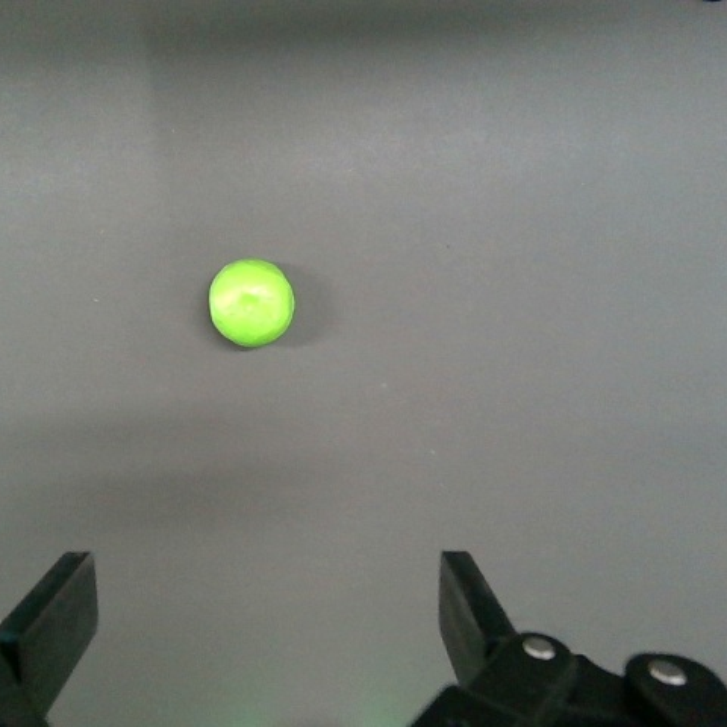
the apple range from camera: 49.1 cm
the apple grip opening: 7.6 cm
